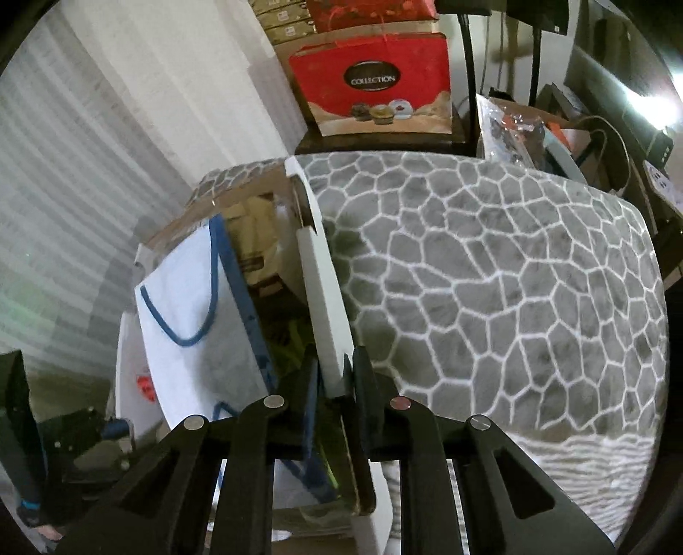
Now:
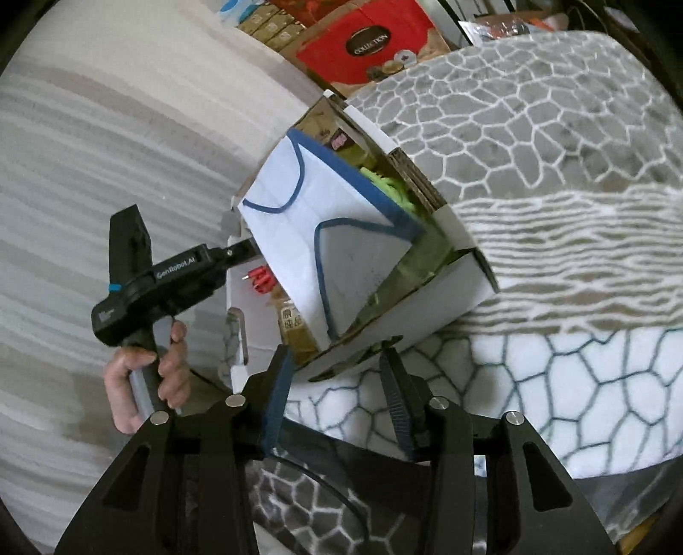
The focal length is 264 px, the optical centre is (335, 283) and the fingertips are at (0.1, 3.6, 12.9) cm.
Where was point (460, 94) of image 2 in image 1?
[454, 238]
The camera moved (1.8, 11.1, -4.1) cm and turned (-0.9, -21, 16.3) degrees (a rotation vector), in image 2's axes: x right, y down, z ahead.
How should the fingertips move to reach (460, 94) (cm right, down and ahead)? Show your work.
Same point in image 1: (454, 238)
Lens distortion: too large to triangulate
Depth ≈ 18.4 cm
Right of the camera ≈ 12.0 cm
Down from the camera ≈ -18.2 cm
From the fingertips = (right, down, depth) − fingertips = (12.0, -18.2, 18.4) − (0.1, 3.6, 12.9) = (11.9, -21.8, 5.5) cm
Is that point where the fingertips would close? no
